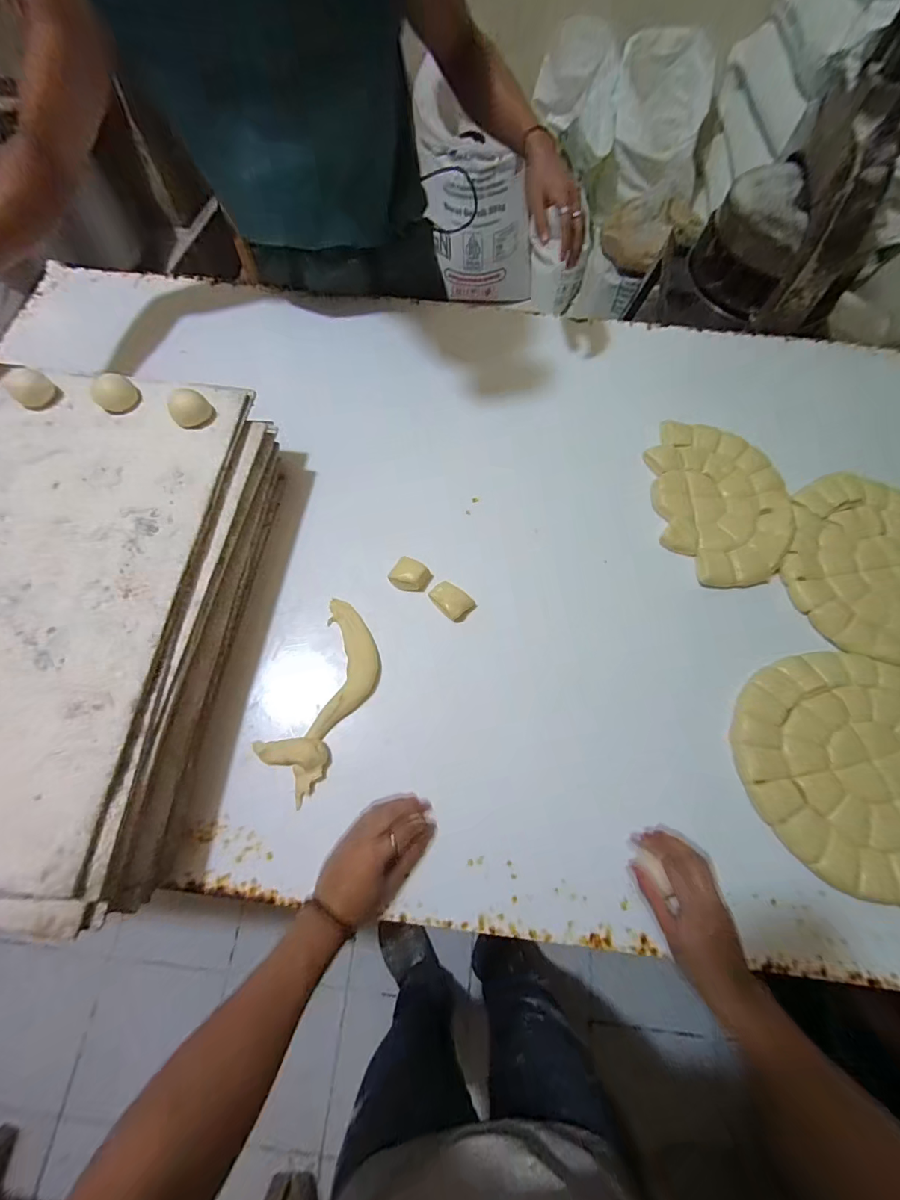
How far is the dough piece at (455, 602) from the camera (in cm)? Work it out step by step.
Edges: (435, 585), (468, 616)
Real size ≈ 6.3 cm
Size in the image = sqrt((468 - 435)^2 + (616 - 585)^2) = 45 px
Focal length ≈ 440 px
Distance from the camera = focal length * real size / size in the image = 440 * 6.3 / 45 = 61.6 cm
